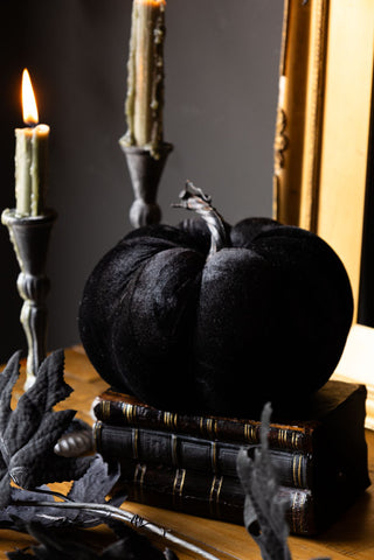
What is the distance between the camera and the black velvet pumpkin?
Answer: about 942 millimetres
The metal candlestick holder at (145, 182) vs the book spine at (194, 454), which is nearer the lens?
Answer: the book spine
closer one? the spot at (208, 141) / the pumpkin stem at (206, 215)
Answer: the pumpkin stem at (206, 215)
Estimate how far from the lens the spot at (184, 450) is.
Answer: about 987 millimetres
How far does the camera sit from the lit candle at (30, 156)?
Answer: about 1081 millimetres
